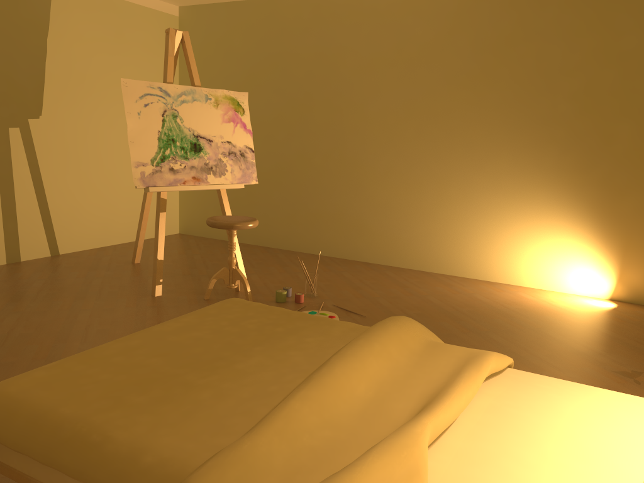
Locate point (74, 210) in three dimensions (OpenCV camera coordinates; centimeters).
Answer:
(-222, -28, 501)

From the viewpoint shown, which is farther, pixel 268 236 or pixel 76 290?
pixel 268 236

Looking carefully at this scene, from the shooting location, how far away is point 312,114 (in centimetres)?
524

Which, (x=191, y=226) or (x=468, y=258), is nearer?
(x=468, y=258)

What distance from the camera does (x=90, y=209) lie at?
516 centimetres

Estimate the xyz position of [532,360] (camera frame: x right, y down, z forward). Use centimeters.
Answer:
(111, 63, 296)

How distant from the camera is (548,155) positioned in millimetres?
4311

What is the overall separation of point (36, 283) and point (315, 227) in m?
2.46

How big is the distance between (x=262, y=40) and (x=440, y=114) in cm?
193

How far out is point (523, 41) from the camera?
14.0 feet

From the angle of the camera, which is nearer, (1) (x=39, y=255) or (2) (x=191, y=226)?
(1) (x=39, y=255)

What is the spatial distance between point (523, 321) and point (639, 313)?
3.15 ft

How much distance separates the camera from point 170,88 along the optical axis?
3.89 m

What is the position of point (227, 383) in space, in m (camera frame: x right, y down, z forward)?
(-0.26, 0.40, 1.55)

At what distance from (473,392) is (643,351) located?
219 centimetres

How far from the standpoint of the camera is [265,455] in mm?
1156

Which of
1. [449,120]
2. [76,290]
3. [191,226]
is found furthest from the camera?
[191,226]

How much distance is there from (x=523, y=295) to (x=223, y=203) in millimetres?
2392

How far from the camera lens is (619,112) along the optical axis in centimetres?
404

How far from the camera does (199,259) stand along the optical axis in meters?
4.99

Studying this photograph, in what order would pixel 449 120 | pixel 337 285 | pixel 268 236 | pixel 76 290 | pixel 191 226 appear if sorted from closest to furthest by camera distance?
1. pixel 76 290
2. pixel 337 285
3. pixel 449 120
4. pixel 268 236
5. pixel 191 226

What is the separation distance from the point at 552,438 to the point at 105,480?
107 cm

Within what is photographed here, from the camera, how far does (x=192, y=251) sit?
5.30m
